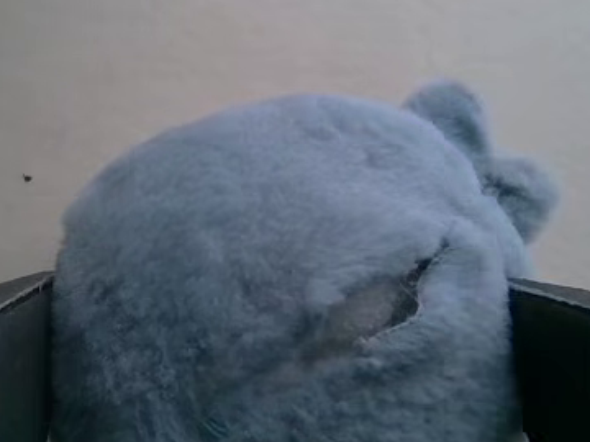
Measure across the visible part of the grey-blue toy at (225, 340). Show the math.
Actual size ≈ 6.1 cm
Endpoints: (54, 338), (508, 344)
Size in the image = √((508 − 54)² + (344 − 338)²) = 454 px
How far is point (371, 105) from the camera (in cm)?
9.6
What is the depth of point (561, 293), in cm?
8.2
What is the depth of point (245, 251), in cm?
8.1
